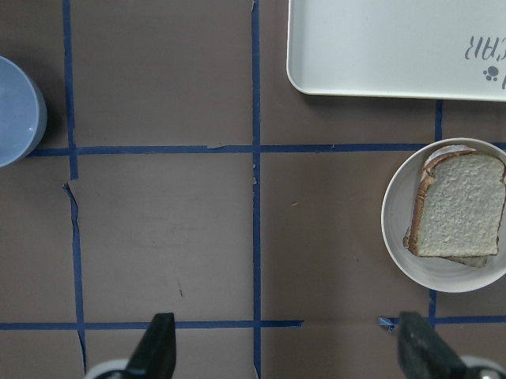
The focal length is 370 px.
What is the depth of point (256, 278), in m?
0.49
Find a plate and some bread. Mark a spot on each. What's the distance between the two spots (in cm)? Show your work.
Plate: pixel (443, 275), depth ≈ 48.5 cm
Bread: pixel (461, 195), depth ≈ 44.3 cm
Offset across the image ≈ 10.7 cm
Depth offset = 48.5 - 44.3 = 4.2 cm
Straight-line distance = √(offset across the image² + depth offset²) = √(10.7² + 4.2²) = 11.5 cm
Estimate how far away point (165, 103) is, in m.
0.47
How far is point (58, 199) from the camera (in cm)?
48.3
